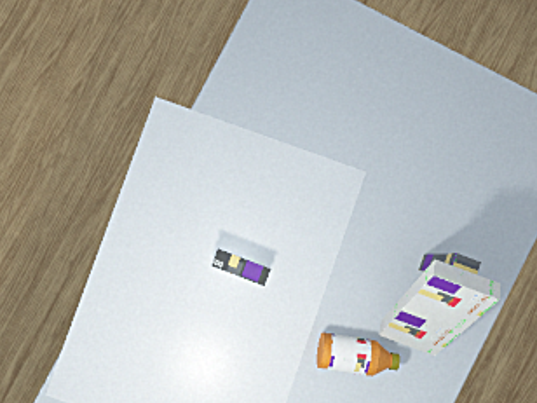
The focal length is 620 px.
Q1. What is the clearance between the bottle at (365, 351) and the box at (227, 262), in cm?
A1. roughly 13.5 cm

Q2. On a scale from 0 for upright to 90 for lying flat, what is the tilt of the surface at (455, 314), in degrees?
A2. roughly 34 degrees

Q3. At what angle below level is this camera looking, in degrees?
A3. roughly 83 degrees

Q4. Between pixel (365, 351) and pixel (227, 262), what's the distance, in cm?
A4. roughly 28.6 cm

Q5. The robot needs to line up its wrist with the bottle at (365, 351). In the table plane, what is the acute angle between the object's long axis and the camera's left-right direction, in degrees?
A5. roughly 9 degrees

